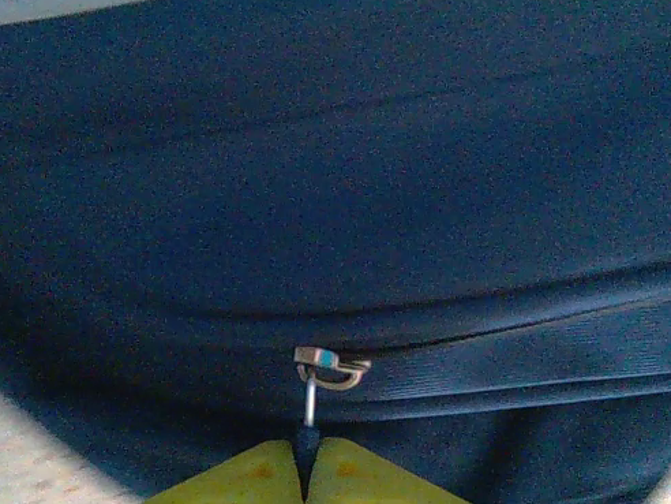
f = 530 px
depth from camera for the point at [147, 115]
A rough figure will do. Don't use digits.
fourteen centimetres

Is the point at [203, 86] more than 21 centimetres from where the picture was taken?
nope

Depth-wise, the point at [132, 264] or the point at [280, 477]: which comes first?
the point at [280, 477]

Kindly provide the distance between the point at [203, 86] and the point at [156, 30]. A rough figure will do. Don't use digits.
two centimetres

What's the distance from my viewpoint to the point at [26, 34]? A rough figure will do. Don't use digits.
fourteen centimetres

